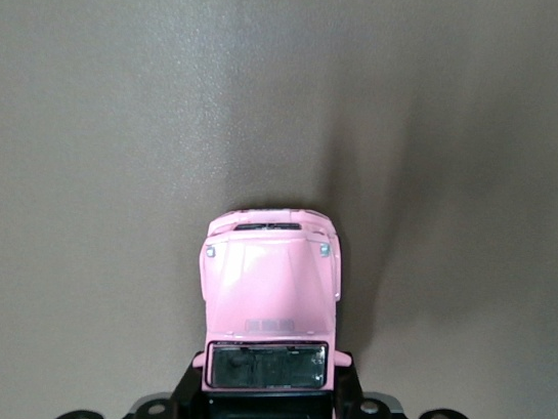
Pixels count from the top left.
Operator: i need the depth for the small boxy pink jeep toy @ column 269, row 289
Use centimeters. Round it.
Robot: 13 cm
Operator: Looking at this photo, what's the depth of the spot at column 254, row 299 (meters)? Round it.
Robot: 0.13 m
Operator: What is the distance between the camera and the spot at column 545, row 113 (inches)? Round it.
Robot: 6 in
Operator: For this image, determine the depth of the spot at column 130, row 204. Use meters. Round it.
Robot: 0.17 m
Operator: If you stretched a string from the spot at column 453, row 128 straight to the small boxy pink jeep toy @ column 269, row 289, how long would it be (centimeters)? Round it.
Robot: 9 cm
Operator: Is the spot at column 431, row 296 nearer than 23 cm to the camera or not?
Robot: yes
